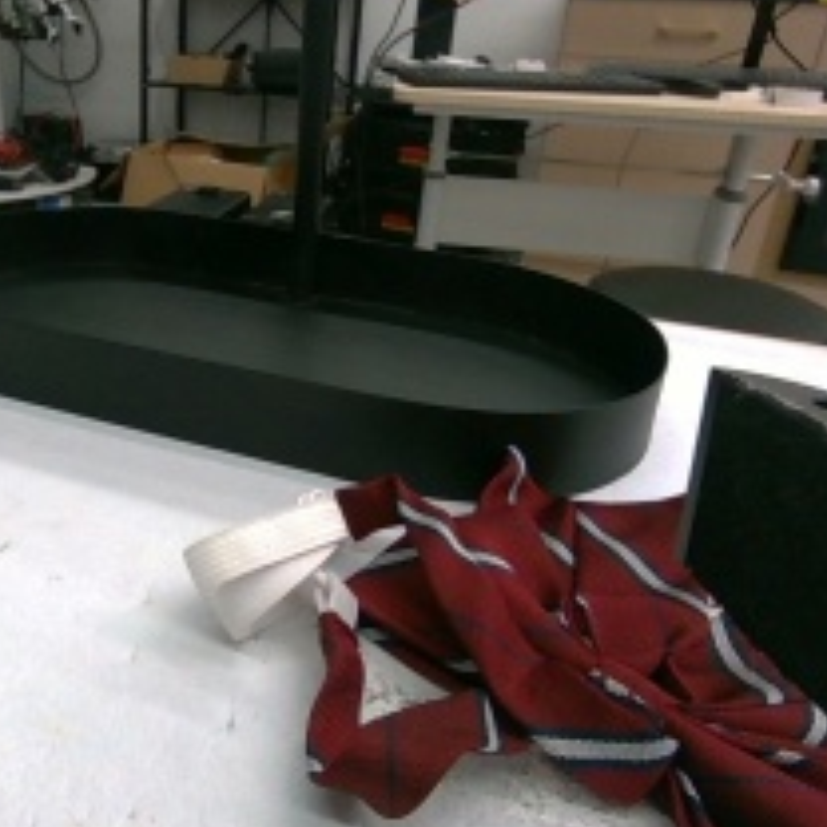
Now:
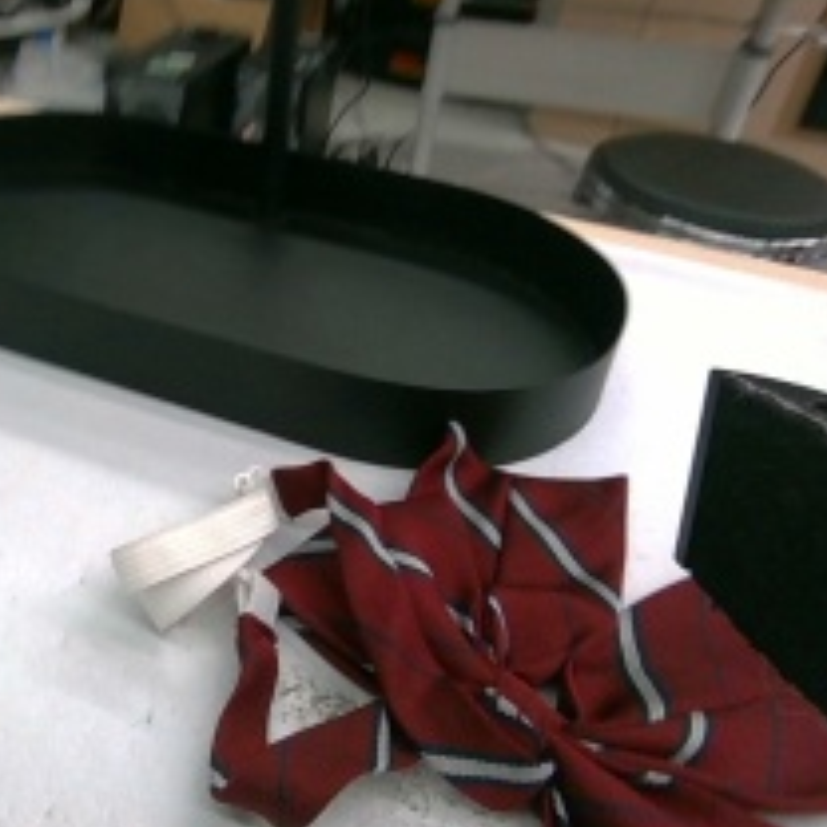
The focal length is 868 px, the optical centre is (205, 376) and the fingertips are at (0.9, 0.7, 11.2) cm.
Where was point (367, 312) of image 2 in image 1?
[405, 374]
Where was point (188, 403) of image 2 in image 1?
[240, 450]
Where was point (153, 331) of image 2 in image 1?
[205, 372]
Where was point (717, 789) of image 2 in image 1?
out of view
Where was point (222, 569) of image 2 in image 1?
[300, 567]
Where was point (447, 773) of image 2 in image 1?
[562, 757]
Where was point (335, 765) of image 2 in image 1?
[446, 738]
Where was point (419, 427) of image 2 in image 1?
[477, 454]
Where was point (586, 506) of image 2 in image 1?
[656, 525]
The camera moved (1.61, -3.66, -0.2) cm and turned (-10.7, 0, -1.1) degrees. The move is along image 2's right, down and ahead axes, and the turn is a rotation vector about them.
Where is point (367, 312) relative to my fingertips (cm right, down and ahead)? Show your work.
In image 1: (405, 374)
Lens distortion: small
With the camera's turn undone = (405, 374) rotated by (10.7, 0, 1.1) degrees = (410, 214)
Disparity in y = 214 - 312 = -98 px
Pixels from centre = 214 - 376 = -162 px
Depth = (focal length × move down - pixels from centre × move ahead) / disparity = (868 × (-3.66) - (-162) × (-0.2)) / (-98) = (-3176.88 - 32.4) / (-98) = -3209.28 / (-98) = 32.7 cm
Right of the camera = (x - centre x) × depth / focal length = (367 - 205) × 32.7 / 868 = 6.1 cm
Down from the camera = (y - centre y) × depth / focal length = (312 - 376) × 32.7 / 868 = -2.4 cm
Offset = (right, down, depth) - fingertips = (6.1, -2.4, 32.7) - (0.9, 0.7, 11.2) = (5.2, -3.1, 21.5) cm
Between the fingers? no
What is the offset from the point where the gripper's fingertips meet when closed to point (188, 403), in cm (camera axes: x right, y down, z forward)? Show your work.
In image 1: (240, 450)
Lens distortion: small
With the camera's turn undone = (240, 450) rotated by (10.7, 0, 1.1) degrees = (240, 288)
Disparity in y = 288 - 403 = -115 px
Pixels from centre = 288 - 376 = -88 px
Depth = (focal length × move down - pixels from centre × move ahead) / disparity = (868 × (-3.66) - (-88) × (-0.2)) / (-115) = (-3176.88 - 17.6) / (-115) = -3194.48 / (-115) = 27.8 cm
Right of the camera = (x - centre x) × depth / focal length = (188 - 205) × 27.8 / 868 = -0.5 cm
Down from the camera = (y - centre y) × depth / focal length = (403 - 376) × 27.8 / 868 = 0.9 cm
Offset = (right, down, depth) - fingertips = (-0.5, 0.9, 27.8) - (0.9, 0.7, 11.2) = (-1.4, 0.2, 16.6) cm
Between the fingers? no
